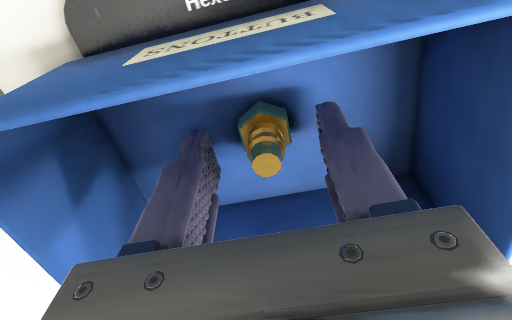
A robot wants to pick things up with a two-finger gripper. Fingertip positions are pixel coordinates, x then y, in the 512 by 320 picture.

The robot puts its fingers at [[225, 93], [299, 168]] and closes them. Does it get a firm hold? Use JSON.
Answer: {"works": true}

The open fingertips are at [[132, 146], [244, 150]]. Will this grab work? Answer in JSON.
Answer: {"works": false, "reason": "finger_hits_object"}

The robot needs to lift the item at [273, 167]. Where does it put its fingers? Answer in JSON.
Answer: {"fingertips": [[219, 130], [311, 128]]}

